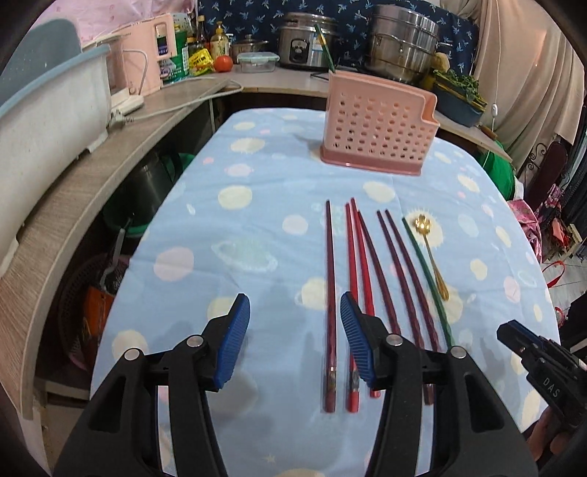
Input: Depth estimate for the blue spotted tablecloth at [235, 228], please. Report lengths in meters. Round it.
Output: Approximately 0.25 meters
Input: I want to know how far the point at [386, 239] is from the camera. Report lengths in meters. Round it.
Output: Approximately 0.26 meters
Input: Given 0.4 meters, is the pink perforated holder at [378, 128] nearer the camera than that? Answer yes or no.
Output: Yes
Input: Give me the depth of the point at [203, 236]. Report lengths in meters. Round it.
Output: Approximately 0.24 meters
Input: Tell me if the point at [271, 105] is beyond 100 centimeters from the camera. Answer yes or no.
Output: No
